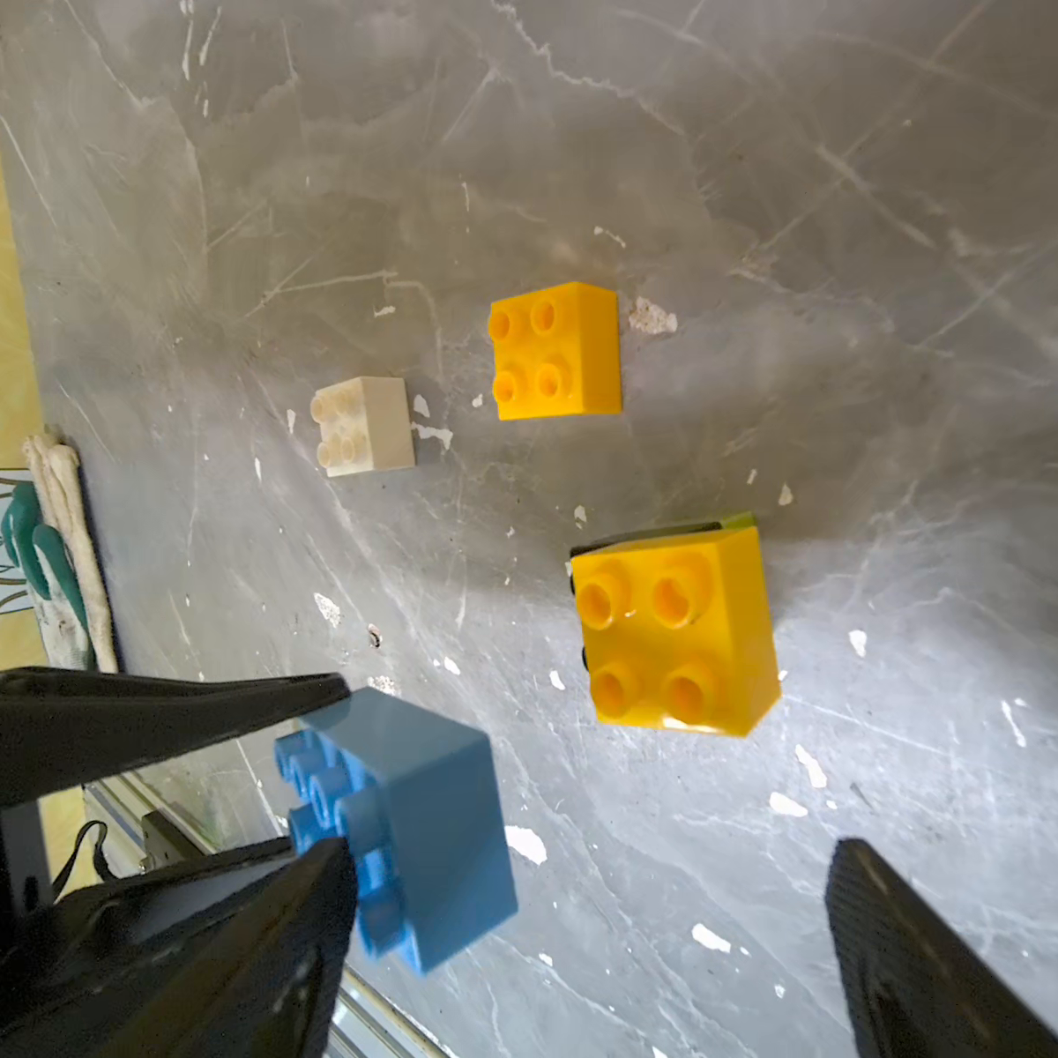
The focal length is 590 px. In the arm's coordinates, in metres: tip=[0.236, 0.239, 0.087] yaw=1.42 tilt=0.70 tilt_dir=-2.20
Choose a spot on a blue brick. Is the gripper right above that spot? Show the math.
Blue brick: at (419, 823)
Spot straight below the gripper: (770, 694)
Error right in the image ≈ -0.021 m
Error up in the image ≈ 0.007 m, after correcting for the viewing angle (in raw pixels, the point is below the landing spot)
Image right, in the arm's axes = (cos(yaw), sin(yaw)) = (cos(1.42), sin(1.42)) = (0.150, 0.989)
Image up, in the arm's axes = (-sin(yaw), cos(yaw)) = (-0.989, 0.150)
Move = error right · image right + error up · image up = -0.021 · (0.150, 0.989) + 0.007 · (-0.989, 0.150) = (-0.010, -0.020) m
New position = tip + move = (0.236, 0.239) + (-0.010, -0.020) = (0.226, 0.219) m
Distance to move = √((-0.010)² + (-0.020)²) = 0.022 m
Lined up (within 0.02 m)? 0.022 ≥ 0.02, so no
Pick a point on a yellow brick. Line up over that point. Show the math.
Yellow brick: at (555, 353)
Spot straight below the gripper: (770, 694)
Error right in the image ≈ -0.056 m
Error up in the image ≈ 0.084 m
Image right, in the arm's axes = (cos(yaw), sin(yaw)) = (cos(1.42), sin(1.42)) = (0.150, 0.989)
Image up, in the arm's axes = (-sin(yaw), cos(yaw)) = (-0.989, 0.150)
Move = error right · image right + error up · image up = -0.056 · (0.150, 0.989) + 0.084 · (-0.989, 0.150) = (-0.091, -0.043) m
New position = tip + move = (0.236, 0.239) + (-0.091, -0.043) = (0.145, 0.196) m
Distance to move = √((-0.091)² + (-0.043)²) = 0.101 m
Lined up to begin with (within 0.02 m)? 0.101 ≥ 0.02, so no
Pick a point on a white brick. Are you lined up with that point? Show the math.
White brick: at (362, 427)
Spot straight below the gripper: (770, 694)
Error right in the image ≈ -0.148 m
Error up in the image ≈ 0.066 m
Image right, in the arm's axes = (cos(yaw), sin(yaw)) = (cos(1.42), sin(1.42)) = (0.150, 0.989)
Image up, in the arm's axes = (-sin(yaw), cos(yaw)) = (-0.989, 0.150)
Move = error right · image right + error up · image up = -0.148 · (0.150, 0.989) + 0.066 · (-0.989, 0.150) = (-0.087, -0.136) m
New position = tip + move = (0.236, 0.239) + (-0.087, -0.136) = (0.149, 0.103) m
Distance to move = √((-0.087)² + (-0.136)²) = 0.161 m
Lined up (within 0.02 m)? 0.161 ≥ 0.02, so no
